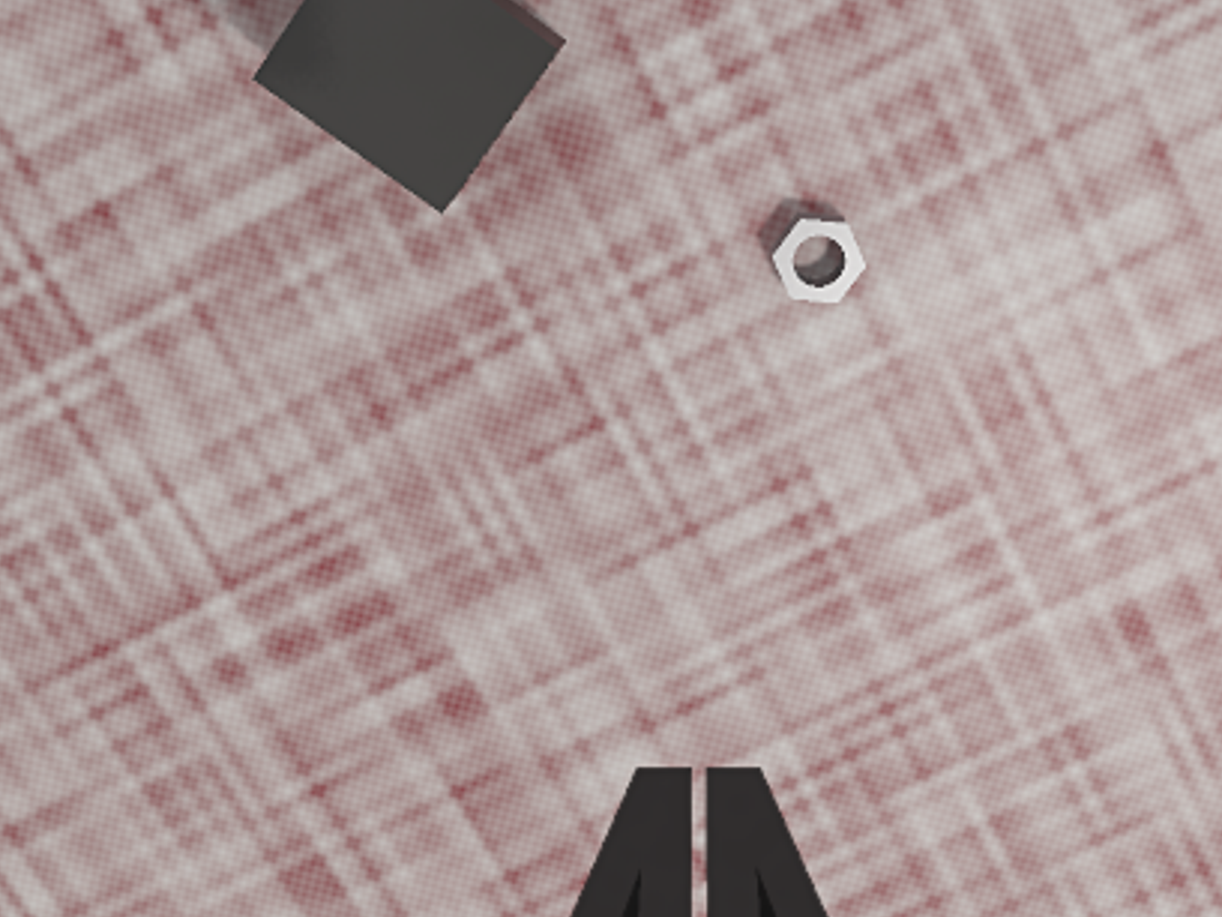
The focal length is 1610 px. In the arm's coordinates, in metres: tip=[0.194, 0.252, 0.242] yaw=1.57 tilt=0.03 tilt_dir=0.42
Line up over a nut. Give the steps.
Nut: pixel (831, 283)
Going straight down, the gripper lands at: (684, 336)
Gap right in the picture ≈ 0.024 m
Gap up in the picture ≈ 0.010 m
Picture right, in the arm's axes = (cos(yaw), sin(yaw)) = (cos(1.57), sin(1.57)) = (0.001, 1.000)
Picture up, in the arm's axes = (-sin(yaw), cos(yaw)) = (-1.000, 0.001)
Move = gap right × picture right + gap up × picture up = 0.024 × (0.001, 1.000) + 0.010 × (-1.000, 0.001) = (-0.010, 0.024) m
Target = tip + move = (0.194, 0.252) + (-0.010, 0.024) = (0.184, 0.276) m
Distance to move = √((-0.010)² + 0.024²) = 0.026 m
Lined up to begin with (within 0.02 m)? 0.026 ≥ 0.02, so no
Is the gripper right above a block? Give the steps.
Block: pixel (408, 58)
Going straight down, the gripper lands at: (684, 336)
Gap right in the picture ≈ -0.039 m
Gap up in the picture ≈ 0.047 m
Picture right, in the arm's axes = (cos(yaw), sin(yaw)) = (cos(1.57), sin(1.57)) = (0.001, 1.000)
Picture up, in the arm's axes = (-sin(yaw), cos(yaw)) = (-1.000, 0.001)
Move = gap right × picture right + gap up × picture up = -0.039 × (0.001, 1.000) + 0.047 × (-1.000, 0.001) = (-0.047, -0.039) m
Target = tip + move = (0.194, 0.252) + (-0.047, -0.039) = (0.147, 0.213) m
Distance to move = √((-0.047)² + (-0.039)²) = 0.061 m
Lined up (within 0.02 m)? 0.061 ≥ 0.02, so no
